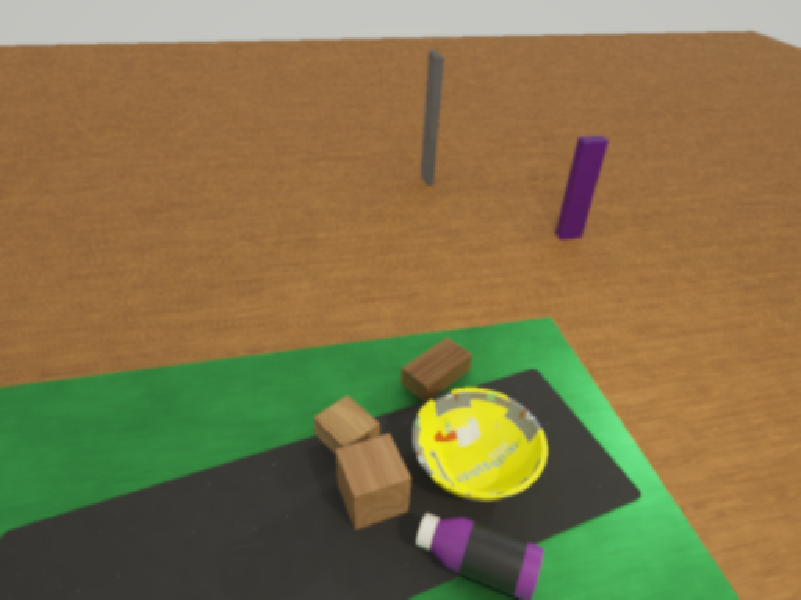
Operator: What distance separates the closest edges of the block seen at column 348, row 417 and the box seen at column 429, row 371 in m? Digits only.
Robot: 0.080
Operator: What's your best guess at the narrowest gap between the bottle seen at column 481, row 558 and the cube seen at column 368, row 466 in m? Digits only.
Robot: 0.026
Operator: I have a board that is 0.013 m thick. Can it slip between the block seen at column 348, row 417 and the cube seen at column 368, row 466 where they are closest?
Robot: yes
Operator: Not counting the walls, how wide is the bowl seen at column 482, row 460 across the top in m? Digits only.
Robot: 0.132
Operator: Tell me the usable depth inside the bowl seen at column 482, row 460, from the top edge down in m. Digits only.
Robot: 0.050
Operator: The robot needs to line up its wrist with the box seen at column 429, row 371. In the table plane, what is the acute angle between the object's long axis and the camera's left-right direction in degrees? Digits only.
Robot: 44
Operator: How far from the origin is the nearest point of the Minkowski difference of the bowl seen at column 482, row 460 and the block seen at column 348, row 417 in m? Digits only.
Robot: 0.046
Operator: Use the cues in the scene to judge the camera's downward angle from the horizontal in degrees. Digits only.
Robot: 38
